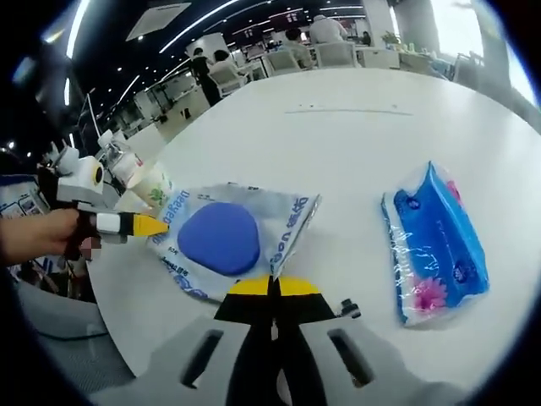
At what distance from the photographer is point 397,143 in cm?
21.4

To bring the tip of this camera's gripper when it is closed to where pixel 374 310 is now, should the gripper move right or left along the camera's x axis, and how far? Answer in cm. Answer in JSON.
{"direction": "right", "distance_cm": 6.6}

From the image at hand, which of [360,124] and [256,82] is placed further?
[256,82]

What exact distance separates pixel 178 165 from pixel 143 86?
20.056 ft

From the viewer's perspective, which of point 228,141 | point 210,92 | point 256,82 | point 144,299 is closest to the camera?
point 144,299

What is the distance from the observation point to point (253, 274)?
0.447ft

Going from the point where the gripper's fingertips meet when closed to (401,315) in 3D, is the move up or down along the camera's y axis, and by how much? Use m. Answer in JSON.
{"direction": "down", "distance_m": 0.034}

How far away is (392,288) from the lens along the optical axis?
0.355 ft

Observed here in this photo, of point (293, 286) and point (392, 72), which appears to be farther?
point (392, 72)

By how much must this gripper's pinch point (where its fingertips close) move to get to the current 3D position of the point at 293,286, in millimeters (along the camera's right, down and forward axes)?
(0, -5, -32)

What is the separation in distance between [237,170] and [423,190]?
25.5 cm

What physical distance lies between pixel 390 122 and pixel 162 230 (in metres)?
0.403

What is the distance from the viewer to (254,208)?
0.553ft

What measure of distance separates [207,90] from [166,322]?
12.398ft

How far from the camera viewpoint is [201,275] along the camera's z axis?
158 mm

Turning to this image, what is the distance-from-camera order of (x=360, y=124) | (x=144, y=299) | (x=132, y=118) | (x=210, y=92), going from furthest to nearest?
1. (x=132, y=118)
2. (x=210, y=92)
3. (x=360, y=124)
4. (x=144, y=299)

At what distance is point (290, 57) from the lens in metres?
1.764

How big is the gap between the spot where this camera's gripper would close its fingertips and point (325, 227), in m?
0.063

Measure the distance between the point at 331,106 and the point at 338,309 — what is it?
15.34 inches

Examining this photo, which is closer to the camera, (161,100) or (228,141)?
(228,141)

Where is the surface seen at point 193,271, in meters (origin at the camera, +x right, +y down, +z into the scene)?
(-0.085, 0.076, 0.164)

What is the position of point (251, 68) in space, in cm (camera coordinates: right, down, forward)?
(-41.7, -245.0, 269.4)

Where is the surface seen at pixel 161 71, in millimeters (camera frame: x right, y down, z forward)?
(-3381, -3840, 3517)

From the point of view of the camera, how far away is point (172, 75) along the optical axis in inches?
145.03

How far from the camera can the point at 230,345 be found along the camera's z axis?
4.7 centimetres

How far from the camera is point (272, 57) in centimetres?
181.2

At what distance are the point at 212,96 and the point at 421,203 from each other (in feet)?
12.341
